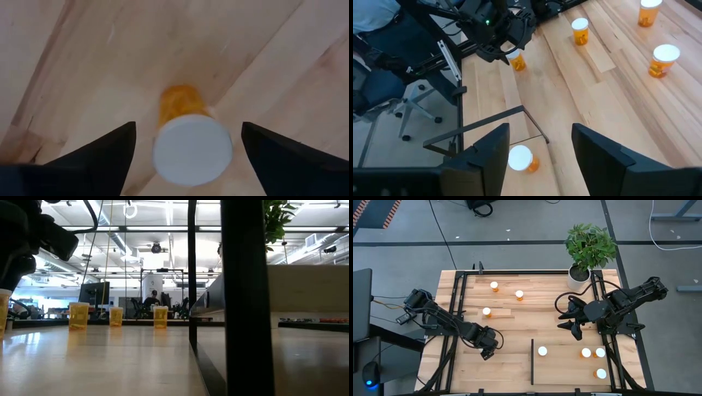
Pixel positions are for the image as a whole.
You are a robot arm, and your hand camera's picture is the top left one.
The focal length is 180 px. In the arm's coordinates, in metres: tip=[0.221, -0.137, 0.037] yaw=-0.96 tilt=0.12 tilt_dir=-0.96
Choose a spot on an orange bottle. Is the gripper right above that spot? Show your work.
Orange bottle: at (187, 138)
Spot straight below the gripper: (191, 130)
Gap right in the picture ≈ -0.006 m
Gap up in the picture ≈ 0.004 m
Picture right, in the arm's axes = (cos(yaw), sin(yaw)) = (cos(-0.96), sin(-0.96)) = (0.574, -0.819)
Picture up, in the arm's axes = (-sin(yaw), cos(yaw)) = (0.819, 0.574)
Move = gap right · picture right + gap up · picture up = -0.006 · (0.574, -0.819) + 0.004 · (0.819, 0.574) = (0.000, 0.007) m
New position = tip + move = (0.221, -0.137) + (0.000, 0.007) = (0.221, -0.130) m
Distance to move = √(0.000² + 0.007²) = 0.007 m
Lined up (within 0.02 m)? 0.007 < 0.02, so yes
